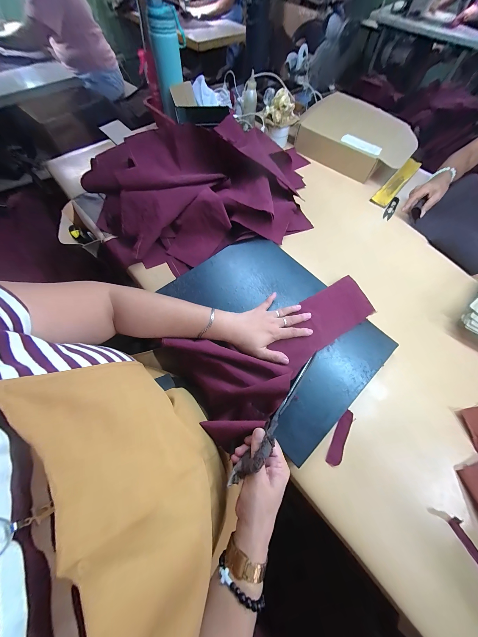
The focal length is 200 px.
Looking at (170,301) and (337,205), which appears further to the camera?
(337,205)

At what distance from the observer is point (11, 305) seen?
19.4 cm

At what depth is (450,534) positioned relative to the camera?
294 mm

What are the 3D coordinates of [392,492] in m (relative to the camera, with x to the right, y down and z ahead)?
(0.240, 0.272, 0.316)

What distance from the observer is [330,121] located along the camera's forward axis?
24.02 inches

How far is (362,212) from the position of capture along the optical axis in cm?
56.0

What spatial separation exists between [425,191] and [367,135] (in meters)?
0.254

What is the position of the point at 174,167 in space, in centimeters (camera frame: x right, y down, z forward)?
(-15.1, -35.4, 47.4)

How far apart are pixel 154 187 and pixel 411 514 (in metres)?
0.771

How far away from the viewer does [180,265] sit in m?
0.475

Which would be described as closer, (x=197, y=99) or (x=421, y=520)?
(x=421, y=520)

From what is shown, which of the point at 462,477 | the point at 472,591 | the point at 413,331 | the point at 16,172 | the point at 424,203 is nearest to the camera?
the point at 472,591

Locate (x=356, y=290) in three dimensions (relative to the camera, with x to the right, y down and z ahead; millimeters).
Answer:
(245, -58, 420)

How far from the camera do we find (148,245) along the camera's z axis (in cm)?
44.1

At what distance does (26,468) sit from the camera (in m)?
0.130

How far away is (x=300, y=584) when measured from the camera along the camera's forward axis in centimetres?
73.0

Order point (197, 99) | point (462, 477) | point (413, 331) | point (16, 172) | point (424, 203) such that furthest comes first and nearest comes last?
point (16, 172) > point (197, 99) > point (424, 203) > point (413, 331) > point (462, 477)

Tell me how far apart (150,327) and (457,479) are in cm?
54.7

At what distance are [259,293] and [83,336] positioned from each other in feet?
1.013

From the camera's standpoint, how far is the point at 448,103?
128.3 centimetres

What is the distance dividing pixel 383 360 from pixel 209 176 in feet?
1.824

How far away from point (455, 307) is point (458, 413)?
0.227 meters
